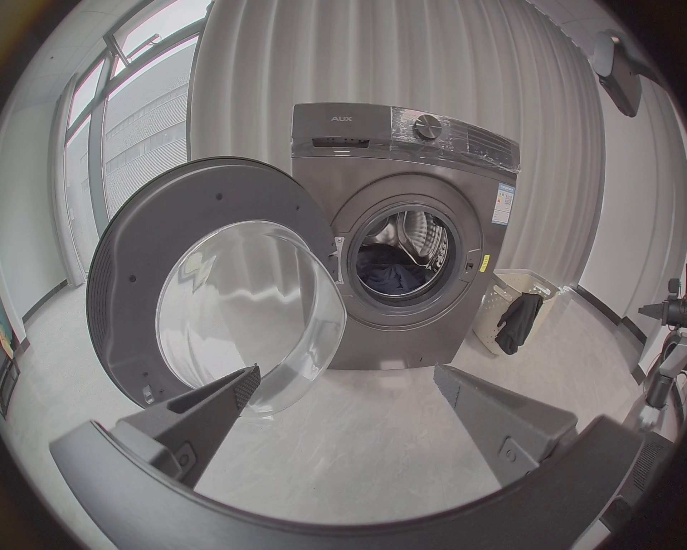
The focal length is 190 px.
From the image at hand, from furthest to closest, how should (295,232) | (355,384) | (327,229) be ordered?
(355,384) → (327,229) → (295,232)

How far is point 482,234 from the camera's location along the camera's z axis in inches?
16.91

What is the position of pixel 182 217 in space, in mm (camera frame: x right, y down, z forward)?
(-169, -60, 154)

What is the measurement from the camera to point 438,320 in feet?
1.83

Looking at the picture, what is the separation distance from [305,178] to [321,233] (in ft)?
0.46

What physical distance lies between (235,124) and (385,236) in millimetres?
905

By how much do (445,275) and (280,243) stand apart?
479 millimetres

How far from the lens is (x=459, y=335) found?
595 mm

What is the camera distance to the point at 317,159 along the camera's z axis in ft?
1.18

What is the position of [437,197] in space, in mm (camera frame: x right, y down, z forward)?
(227, -186, 400)

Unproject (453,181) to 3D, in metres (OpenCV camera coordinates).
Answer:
(0.261, -0.219, 0.371)

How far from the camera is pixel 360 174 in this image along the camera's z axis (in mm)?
376

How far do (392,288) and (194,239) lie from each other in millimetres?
585

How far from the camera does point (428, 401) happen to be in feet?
1.82

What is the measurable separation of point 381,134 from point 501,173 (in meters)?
0.33

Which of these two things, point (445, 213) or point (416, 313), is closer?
point (445, 213)

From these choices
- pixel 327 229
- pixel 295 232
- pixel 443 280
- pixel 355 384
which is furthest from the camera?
pixel 355 384

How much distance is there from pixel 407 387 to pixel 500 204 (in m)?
0.68

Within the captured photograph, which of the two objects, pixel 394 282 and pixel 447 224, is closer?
pixel 447 224

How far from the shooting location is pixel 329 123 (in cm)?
32.0

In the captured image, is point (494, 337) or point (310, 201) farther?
point (494, 337)

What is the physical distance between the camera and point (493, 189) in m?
0.37

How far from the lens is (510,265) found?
1.07m
